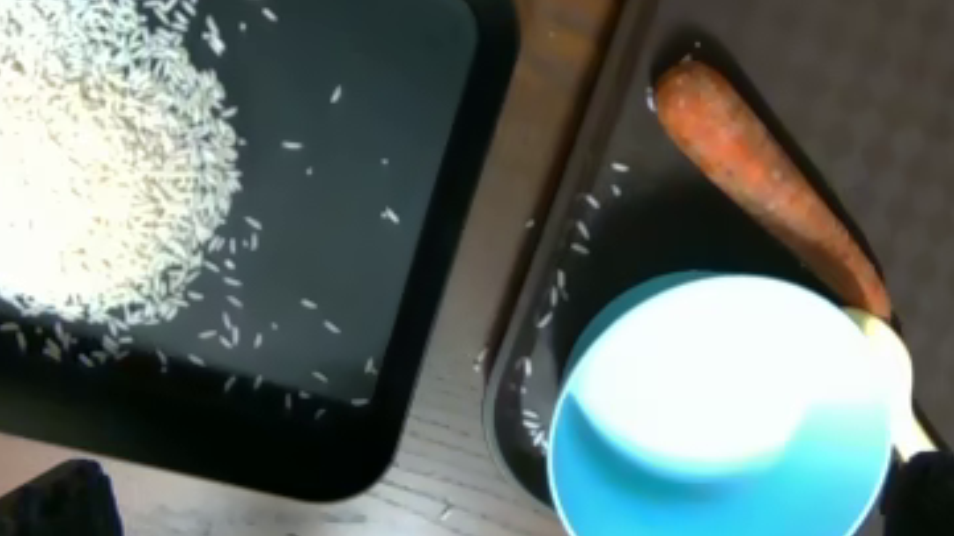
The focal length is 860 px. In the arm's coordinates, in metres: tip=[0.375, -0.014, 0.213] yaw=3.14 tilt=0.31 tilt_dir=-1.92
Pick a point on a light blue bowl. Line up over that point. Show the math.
Light blue bowl: pixel (696, 526)
Going straight down, the gripper lands at: (425, 193)
Error right in the image ≈ 0.102 m
Error up in the image ≈ -0.127 m
Image right, in the arm's axes = (cos(yaw), sin(yaw)) = (cos(3.14), sin(3.14)) = (-1.000, 0.002)
Image up, in the arm's axes = (-sin(yaw), cos(yaw)) = (-0.002, -1.000)
Move = error right × image right + error up × image up = 0.102 × (-1.000, 0.002) + (-0.127) × (-0.002, -1.000) = (-0.102, 0.127) m
Target = tip + move = (0.375, -0.014) + (-0.102, 0.127) = (0.273, 0.113) m
Length of the move = √((-0.102)² + 0.127²) = 0.163 m
Lined up before moving (within 0.02 m)? 0.163 ≥ 0.02, so no
